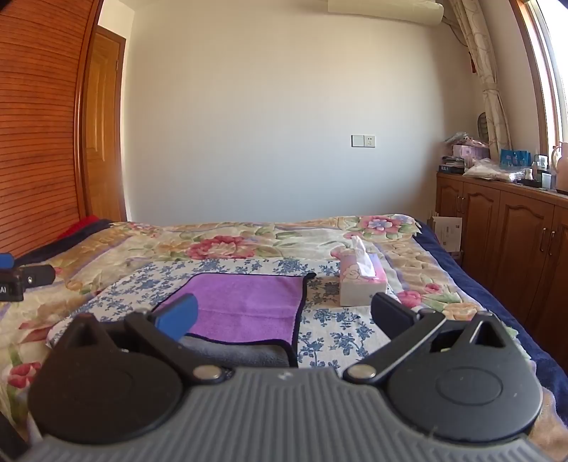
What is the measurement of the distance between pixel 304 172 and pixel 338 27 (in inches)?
45.07

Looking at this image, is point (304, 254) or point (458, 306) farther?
point (304, 254)

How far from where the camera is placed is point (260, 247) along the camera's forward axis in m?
0.912

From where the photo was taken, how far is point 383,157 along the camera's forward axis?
1.693 m

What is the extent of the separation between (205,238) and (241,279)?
471 mm

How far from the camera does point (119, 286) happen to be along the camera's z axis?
55.6cm

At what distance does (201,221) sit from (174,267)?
1293mm

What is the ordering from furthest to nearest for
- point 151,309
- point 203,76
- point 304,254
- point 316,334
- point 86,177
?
point 203,76 → point 86,177 → point 304,254 → point 151,309 → point 316,334

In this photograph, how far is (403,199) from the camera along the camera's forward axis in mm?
1755

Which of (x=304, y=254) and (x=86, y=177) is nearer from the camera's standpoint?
(x=304, y=254)

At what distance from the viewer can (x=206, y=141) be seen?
1767 mm

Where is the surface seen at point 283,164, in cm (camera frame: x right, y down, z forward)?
(-1.6, -47.5, 177.3)

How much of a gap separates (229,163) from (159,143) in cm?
60.9

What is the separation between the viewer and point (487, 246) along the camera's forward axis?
1080 millimetres

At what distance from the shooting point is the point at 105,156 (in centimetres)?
161.1

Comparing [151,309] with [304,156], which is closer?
[151,309]

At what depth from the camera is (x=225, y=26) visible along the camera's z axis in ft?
4.917

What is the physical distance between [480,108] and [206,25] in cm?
220.7

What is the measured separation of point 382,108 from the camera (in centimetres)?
160.2

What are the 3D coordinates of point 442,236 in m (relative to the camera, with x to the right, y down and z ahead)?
(0.995, 0.024, 1.467)

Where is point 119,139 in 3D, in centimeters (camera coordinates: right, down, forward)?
(-136.0, -76.6, 173.5)

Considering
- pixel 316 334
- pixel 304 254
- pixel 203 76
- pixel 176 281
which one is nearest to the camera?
pixel 316 334

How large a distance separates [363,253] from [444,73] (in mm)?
1893
